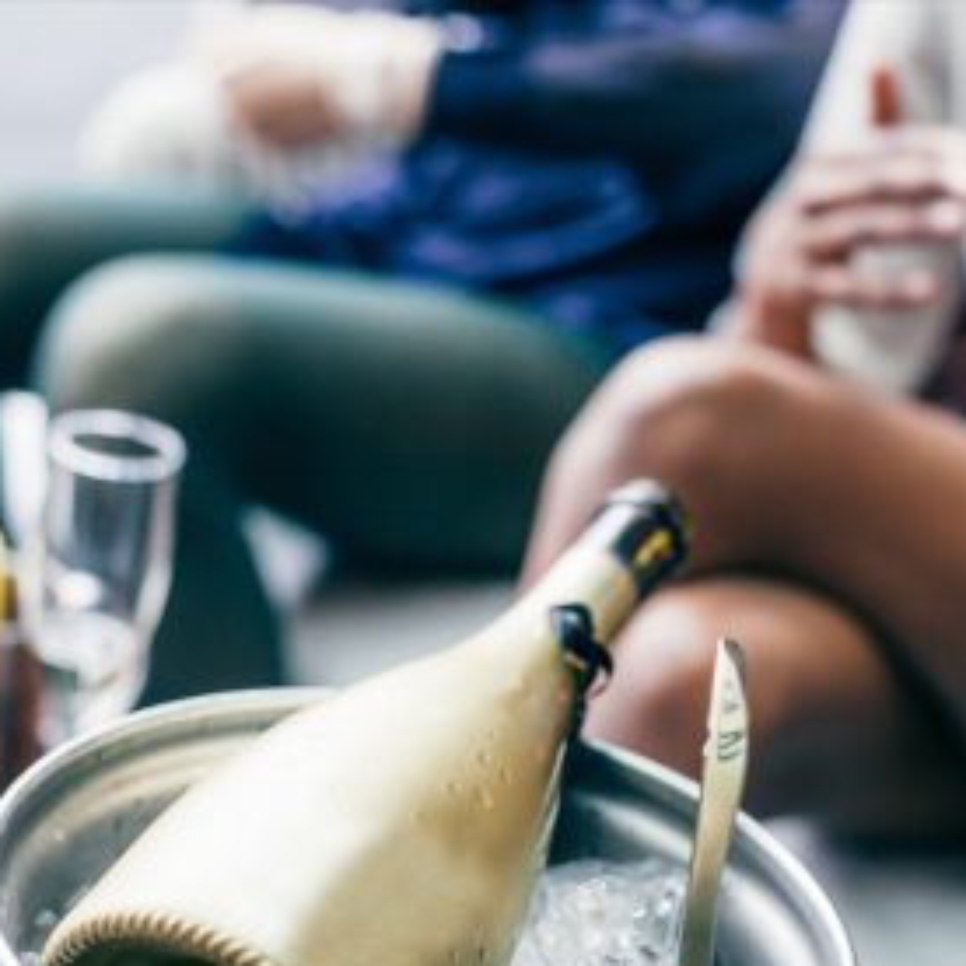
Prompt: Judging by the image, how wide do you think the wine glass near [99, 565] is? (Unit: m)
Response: 0.056

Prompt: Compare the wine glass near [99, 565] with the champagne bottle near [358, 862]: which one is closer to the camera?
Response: champagne bottle

